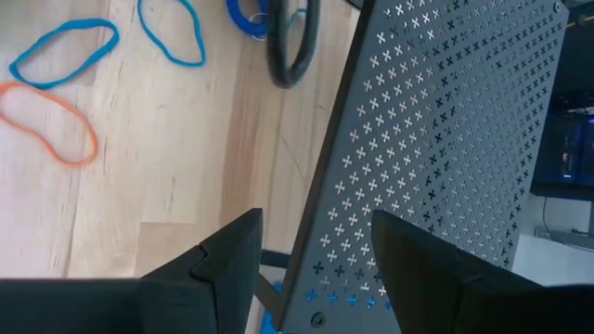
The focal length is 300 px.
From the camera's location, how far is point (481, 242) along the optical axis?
0.24 m

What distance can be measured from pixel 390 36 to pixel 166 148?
0.20m

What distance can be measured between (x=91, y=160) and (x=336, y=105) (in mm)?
195

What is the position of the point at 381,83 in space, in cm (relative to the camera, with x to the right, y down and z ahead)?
(5.4, -5.3, 18.7)

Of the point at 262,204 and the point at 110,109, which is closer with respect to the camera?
the point at 110,109

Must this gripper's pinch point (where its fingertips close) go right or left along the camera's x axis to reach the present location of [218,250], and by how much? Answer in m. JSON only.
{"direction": "left", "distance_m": 0.028}

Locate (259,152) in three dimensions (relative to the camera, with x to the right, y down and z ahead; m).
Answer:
(-0.035, -0.016, 0.298)

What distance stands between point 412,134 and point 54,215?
0.27m

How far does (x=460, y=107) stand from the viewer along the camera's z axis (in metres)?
0.22

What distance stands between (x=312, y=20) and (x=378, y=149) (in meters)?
0.19

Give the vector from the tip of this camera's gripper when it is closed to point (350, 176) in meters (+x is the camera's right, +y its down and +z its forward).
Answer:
(0.023, -0.014, 0.071)

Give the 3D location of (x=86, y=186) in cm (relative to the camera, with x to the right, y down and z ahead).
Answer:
(-16.3, 1.4, 23.4)

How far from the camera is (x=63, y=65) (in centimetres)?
22.3

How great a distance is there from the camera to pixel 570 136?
1.81 meters

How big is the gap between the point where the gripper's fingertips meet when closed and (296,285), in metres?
0.08

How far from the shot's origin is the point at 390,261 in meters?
0.09

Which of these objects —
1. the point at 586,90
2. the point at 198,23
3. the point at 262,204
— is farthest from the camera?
the point at 586,90

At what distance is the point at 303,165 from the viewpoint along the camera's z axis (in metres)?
0.32

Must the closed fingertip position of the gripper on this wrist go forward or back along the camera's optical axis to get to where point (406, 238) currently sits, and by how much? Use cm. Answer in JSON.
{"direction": "back", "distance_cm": 2.9}

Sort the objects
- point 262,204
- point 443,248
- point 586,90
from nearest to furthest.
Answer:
1. point 443,248
2. point 262,204
3. point 586,90

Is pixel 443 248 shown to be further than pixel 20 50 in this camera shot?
No

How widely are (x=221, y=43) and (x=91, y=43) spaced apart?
102 millimetres

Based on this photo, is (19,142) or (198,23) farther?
(198,23)

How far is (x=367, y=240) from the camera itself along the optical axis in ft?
0.62

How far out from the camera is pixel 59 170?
22.6cm

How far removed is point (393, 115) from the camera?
193 millimetres

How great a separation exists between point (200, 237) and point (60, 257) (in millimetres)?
105
